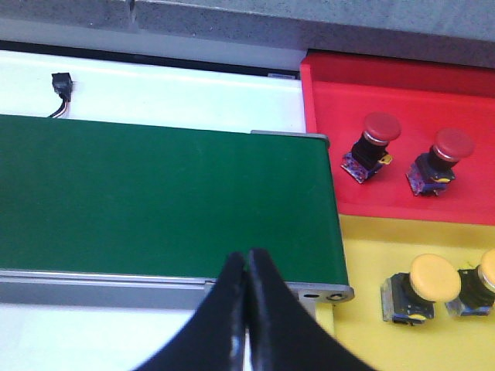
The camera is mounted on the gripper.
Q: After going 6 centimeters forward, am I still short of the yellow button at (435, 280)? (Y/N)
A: Y
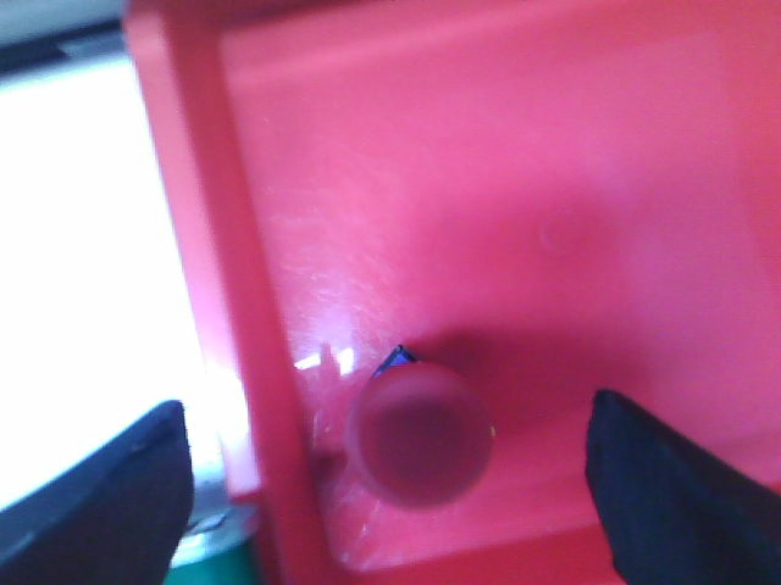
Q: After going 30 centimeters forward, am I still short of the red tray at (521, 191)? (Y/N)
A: N
